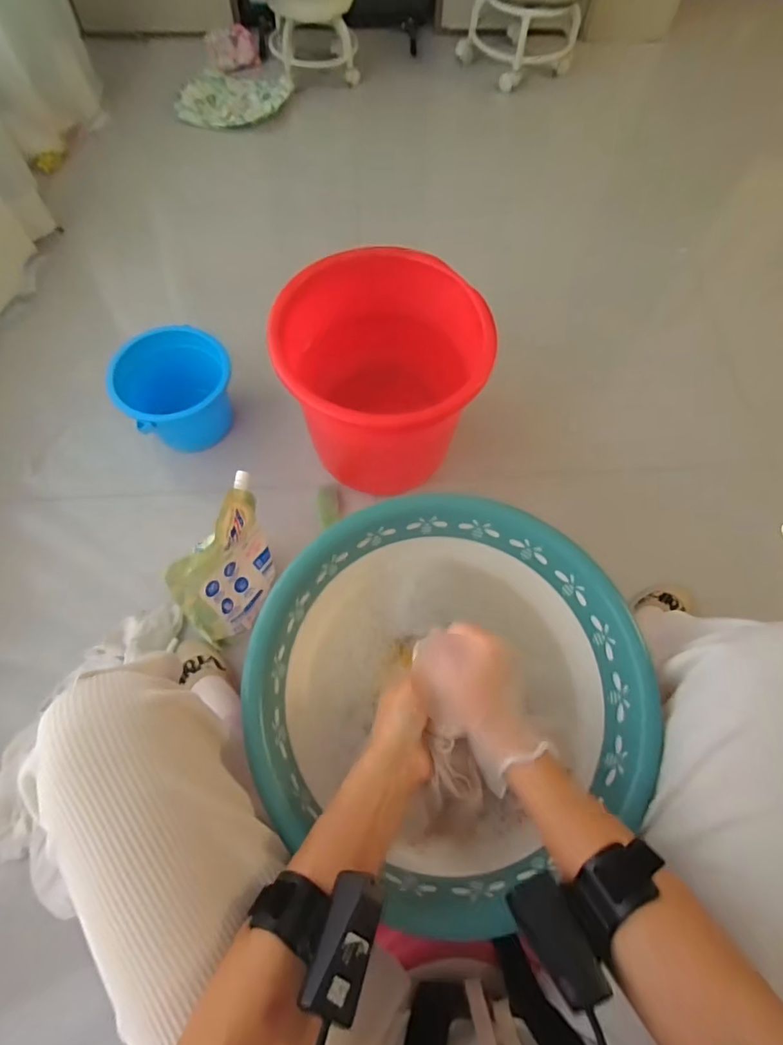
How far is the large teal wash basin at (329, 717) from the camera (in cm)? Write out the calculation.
Opposite edges: (452, 492), (452, 940)
Physical size ≈ 44.5 cm
Size in pixels = 940 - 492 = 448 px
Focal length ≈ 510 px
Depth = focal length * physical size / size in pixels = 510 * 44.5 / 448 = 50.7 cm
